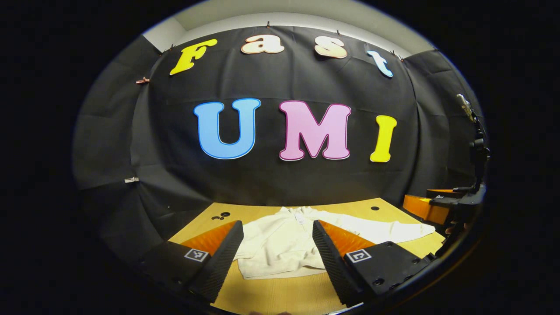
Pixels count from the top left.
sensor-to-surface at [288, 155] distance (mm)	653
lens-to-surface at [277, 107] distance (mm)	589
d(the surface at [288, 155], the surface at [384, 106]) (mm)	648
